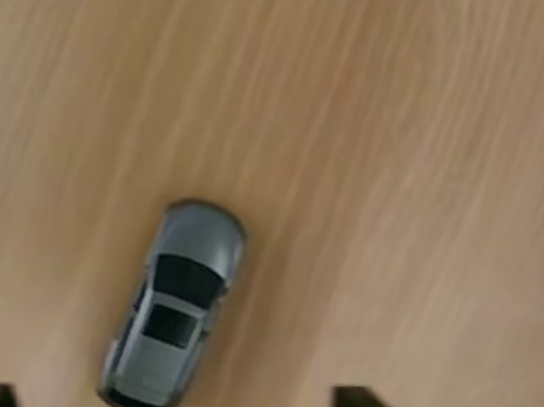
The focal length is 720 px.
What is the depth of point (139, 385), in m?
0.21
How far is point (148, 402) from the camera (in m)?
0.21
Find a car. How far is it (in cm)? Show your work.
Position in the image: (193, 256)
Edge pixels: (136, 294), (211, 325)
Span in the image = √((211 − 136)² + (325 − 294)²) = 81 px
Real span ≈ 2.4 cm
Depth = focal length × real span / span in the image = 720 × 2.4 / 81 = 21.3 cm
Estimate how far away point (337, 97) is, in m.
0.23
